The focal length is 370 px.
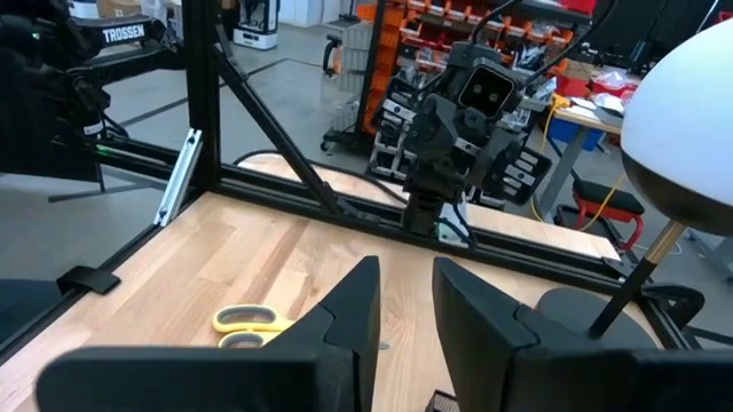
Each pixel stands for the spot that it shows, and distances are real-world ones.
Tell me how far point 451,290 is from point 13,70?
73.1 cm

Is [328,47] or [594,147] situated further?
[328,47]

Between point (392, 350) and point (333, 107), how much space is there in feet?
10.804

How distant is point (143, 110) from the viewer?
2.793 metres

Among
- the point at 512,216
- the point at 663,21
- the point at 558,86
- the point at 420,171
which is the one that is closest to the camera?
the point at 420,171

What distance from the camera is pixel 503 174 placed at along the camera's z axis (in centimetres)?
37.9

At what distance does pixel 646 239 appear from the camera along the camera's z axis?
7.996 feet

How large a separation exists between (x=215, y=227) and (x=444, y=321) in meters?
0.507

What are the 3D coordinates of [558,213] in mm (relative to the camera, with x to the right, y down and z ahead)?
(1236, 38, 2380)

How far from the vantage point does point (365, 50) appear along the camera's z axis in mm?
2399

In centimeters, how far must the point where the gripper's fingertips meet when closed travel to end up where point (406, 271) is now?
42.7

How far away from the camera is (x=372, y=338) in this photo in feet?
0.253

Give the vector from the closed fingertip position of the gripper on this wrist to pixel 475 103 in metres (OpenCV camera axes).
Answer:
(0.101, -0.127, 0.272)

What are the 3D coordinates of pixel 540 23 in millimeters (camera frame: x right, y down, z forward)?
(834, -896, 1769)

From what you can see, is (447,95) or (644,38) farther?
(644,38)

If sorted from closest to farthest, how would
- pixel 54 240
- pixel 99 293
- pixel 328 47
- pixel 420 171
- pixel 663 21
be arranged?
pixel 99 293 → pixel 420 171 → pixel 54 240 → pixel 663 21 → pixel 328 47

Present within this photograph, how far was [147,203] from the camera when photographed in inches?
72.74

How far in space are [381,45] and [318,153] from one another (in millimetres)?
840

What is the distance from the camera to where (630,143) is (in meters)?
0.349

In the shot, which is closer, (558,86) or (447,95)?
(447,95)

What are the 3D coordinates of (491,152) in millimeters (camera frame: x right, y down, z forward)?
(123, -55, 366)

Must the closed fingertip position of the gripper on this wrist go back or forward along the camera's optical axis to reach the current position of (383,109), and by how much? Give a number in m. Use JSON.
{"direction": "forward", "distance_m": 0.284}

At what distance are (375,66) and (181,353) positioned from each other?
8.009ft

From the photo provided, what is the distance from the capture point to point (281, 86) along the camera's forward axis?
12.346ft

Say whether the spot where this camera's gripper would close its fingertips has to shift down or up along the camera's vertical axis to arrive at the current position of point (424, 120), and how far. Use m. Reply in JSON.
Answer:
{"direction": "up", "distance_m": 0.104}

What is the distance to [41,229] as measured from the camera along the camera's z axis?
1573 millimetres

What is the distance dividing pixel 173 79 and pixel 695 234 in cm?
449.5
